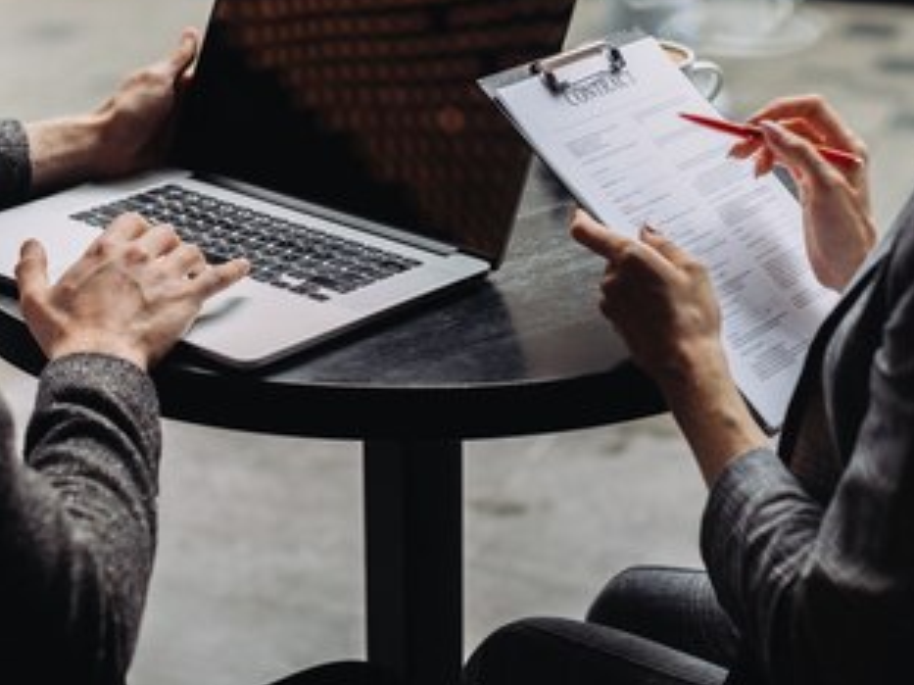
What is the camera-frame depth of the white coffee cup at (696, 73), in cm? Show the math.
Edges: (660, 39), (714, 101)
Physical size across the view ≈ 7.0 cm
Size in the image = √((714 - 660)² + (101 - 39)²) = 82 px
Focal length ≈ 2120 px
Distance from the camera = focal length × physical size / size in the image = 2120 × 7.0 / 82 = 181.0 cm
